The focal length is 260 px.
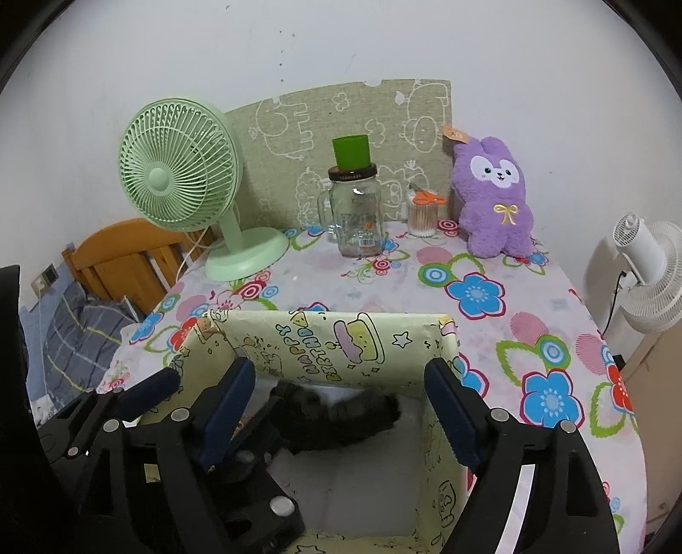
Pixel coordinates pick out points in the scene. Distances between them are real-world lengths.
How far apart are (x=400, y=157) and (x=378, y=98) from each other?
0.396 ft

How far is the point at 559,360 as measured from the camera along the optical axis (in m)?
0.205

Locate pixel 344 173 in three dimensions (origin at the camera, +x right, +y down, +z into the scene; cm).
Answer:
(0.7, -16.3, 33.7)

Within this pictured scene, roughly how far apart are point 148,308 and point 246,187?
644 mm

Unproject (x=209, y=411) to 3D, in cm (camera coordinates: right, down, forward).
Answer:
(-4.4, 4.1, 7.5)

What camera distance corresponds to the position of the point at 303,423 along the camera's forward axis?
17.7 cm

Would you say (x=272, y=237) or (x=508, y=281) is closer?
(x=508, y=281)

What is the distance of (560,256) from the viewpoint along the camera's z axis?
0.479 m

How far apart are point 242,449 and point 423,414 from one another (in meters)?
0.154

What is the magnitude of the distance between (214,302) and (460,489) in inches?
15.71

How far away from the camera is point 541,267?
327 mm

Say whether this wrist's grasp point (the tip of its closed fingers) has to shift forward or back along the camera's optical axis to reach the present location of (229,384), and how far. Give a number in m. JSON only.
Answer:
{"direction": "back", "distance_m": 0.037}

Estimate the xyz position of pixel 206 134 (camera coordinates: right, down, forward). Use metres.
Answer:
(-0.165, -0.197, 0.254)

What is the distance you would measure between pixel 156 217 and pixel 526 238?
0.578 metres

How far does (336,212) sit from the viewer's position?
379mm

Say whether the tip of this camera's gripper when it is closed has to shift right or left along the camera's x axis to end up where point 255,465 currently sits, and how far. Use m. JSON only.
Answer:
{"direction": "left", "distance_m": 0.032}

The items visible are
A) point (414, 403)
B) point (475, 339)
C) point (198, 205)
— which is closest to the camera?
point (414, 403)

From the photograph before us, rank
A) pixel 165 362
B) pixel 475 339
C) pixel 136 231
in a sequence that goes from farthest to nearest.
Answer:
pixel 136 231
pixel 165 362
pixel 475 339

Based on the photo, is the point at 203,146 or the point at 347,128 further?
the point at 347,128

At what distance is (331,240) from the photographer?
0.481 metres

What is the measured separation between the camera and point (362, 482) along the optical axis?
16.1 centimetres

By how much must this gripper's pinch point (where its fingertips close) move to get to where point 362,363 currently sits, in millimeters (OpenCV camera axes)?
(16, 18, 65)

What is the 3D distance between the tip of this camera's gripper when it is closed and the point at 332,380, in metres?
0.094

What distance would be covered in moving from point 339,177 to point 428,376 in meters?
0.307

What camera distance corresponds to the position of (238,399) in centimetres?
9.4

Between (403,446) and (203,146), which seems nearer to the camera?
(403,446)

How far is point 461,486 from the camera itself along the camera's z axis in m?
0.082
